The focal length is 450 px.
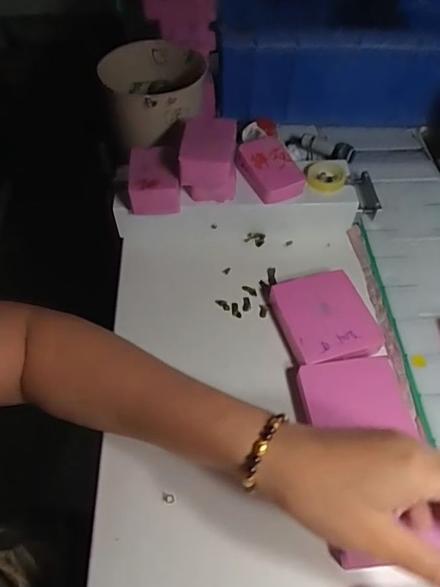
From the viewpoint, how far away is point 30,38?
0.986 m

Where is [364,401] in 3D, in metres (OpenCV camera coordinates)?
(0.122, 0.091, 0.380)

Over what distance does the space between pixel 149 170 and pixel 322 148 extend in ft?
0.745

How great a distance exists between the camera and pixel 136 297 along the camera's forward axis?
562mm

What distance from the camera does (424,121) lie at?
60.7cm

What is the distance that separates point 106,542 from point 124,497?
3.1cm

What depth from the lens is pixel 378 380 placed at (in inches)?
15.15

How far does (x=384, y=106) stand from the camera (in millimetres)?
587

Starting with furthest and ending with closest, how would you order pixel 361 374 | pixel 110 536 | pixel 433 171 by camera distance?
pixel 433 171 > pixel 361 374 > pixel 110 536

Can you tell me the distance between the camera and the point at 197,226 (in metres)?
0.493

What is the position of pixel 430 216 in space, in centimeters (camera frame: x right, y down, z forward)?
(23.5, -8.6, 50.4)

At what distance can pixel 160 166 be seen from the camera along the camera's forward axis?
45.9 centimetres

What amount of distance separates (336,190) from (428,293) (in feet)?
0.462

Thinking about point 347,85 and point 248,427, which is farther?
point 347,85

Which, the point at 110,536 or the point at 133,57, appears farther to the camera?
the point at 133,57

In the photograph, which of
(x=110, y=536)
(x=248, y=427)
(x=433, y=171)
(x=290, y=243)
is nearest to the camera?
(x=248, y=427)

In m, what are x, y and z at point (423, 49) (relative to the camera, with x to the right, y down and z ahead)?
(0.237, -0.284, 0.525)

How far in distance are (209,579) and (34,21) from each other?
3.492 feet

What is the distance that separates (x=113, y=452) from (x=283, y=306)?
0.636ft

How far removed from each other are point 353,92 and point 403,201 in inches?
6.41

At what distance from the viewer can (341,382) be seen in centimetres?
38.2

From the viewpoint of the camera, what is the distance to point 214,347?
59.0 cm

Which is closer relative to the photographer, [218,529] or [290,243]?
[218,529]
